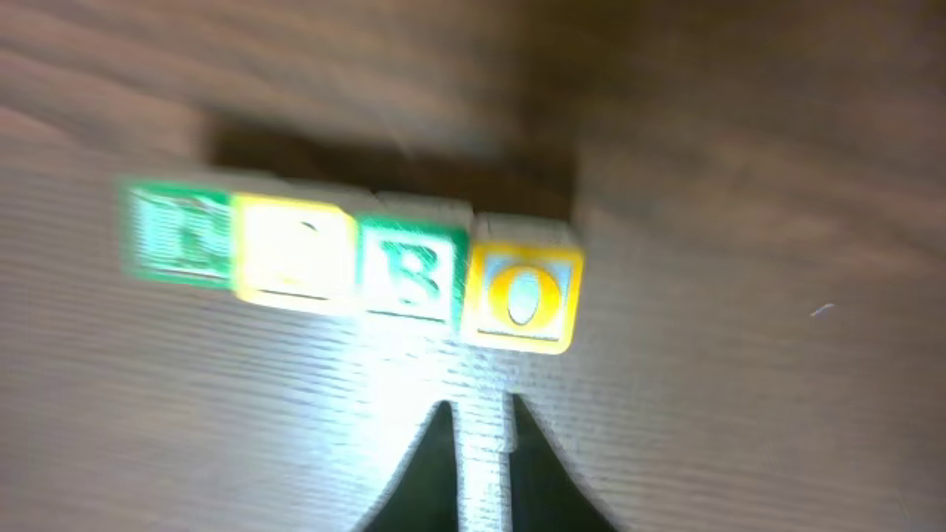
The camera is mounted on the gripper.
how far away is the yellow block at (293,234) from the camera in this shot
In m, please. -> 0.128 metres.
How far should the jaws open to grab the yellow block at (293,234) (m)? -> 0.033 metres.
